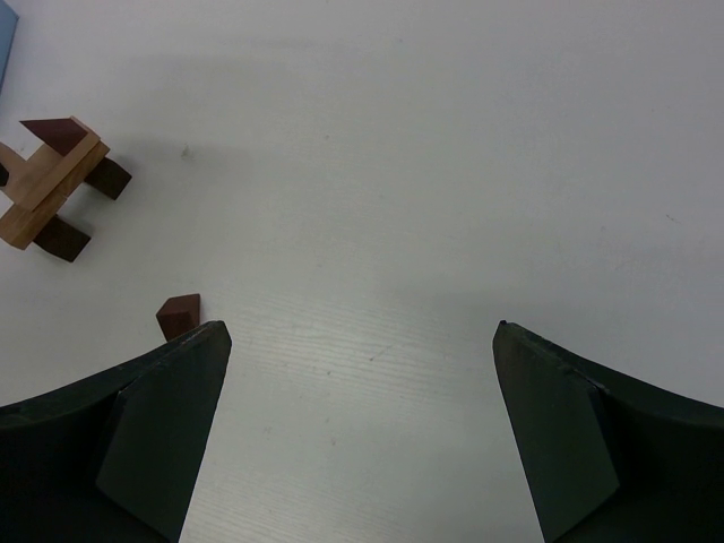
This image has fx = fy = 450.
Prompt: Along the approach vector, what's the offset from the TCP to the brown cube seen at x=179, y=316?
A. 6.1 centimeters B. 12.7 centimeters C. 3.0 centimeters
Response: B

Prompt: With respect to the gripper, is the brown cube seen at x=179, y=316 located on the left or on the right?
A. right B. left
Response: B

